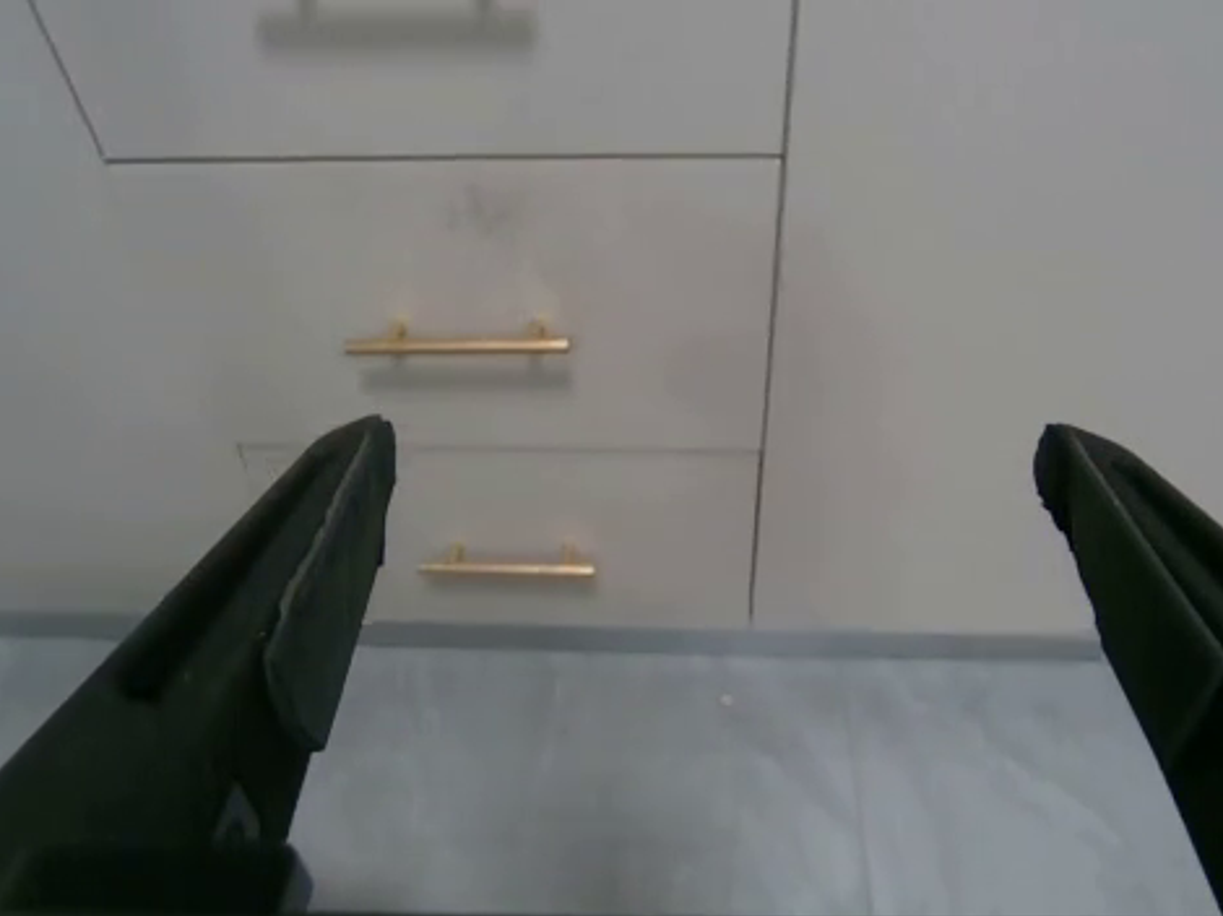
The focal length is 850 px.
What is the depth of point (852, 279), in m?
0.486
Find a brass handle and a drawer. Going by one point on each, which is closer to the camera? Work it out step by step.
Brass handle: at (573, 568), depth ~ 65.7 cm
Drawer: at (238, 79), depth ~ 42.5 cm
Comparison: 42.5 < 65.7
Closer to the camera: drawer
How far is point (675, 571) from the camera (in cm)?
66.7
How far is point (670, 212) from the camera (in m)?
0.462
